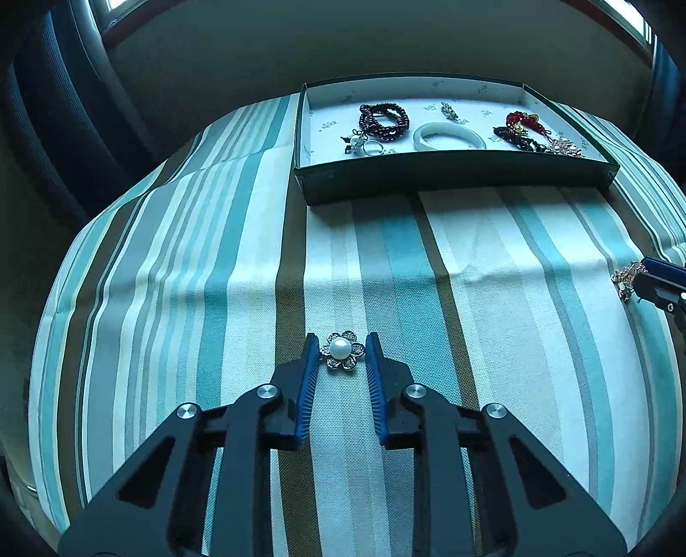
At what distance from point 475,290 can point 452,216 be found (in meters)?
0.056

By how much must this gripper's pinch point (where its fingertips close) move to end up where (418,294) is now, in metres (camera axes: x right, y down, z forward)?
(0.040, -0.026, 0.005)

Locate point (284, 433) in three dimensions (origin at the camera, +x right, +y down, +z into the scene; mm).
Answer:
(-17, 45, 65)

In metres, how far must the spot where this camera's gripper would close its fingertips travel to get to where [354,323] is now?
0.013

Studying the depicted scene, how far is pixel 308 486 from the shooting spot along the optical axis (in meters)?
0.091

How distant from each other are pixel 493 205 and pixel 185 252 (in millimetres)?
234

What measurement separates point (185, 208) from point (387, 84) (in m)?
0.278

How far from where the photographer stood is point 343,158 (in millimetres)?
208

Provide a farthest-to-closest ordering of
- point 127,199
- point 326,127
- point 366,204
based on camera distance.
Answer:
1. point 127,199
2. point 326,127
3. point 366,204

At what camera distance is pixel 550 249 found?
0.450 ft

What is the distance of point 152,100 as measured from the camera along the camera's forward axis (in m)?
0.463

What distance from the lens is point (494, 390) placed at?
10.3cm

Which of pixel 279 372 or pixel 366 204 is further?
pixel 366 204

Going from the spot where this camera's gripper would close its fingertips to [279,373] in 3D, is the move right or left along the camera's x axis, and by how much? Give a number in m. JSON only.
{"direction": "left", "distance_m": 0.024}

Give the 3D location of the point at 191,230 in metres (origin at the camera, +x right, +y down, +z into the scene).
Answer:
(-0.126, -0.039, 0.191)

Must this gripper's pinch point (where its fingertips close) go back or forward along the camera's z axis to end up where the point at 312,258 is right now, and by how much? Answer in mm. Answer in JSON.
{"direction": "forward", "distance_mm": 27}

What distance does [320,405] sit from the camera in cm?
11.3

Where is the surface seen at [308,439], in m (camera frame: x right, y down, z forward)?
(-0.016, 0.075, 0.104)

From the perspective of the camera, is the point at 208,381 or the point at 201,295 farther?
the point at 201,295

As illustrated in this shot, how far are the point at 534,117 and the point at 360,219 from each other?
0.274 metres

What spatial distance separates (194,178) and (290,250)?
171mm

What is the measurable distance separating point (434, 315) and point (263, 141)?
28.2 cm

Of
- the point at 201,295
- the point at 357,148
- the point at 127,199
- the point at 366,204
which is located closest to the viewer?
the point at 201,295

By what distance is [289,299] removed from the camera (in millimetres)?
144

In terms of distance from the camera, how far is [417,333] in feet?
0.409

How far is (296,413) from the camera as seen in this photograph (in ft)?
0.242

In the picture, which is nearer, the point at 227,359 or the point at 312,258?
the point at 227,359
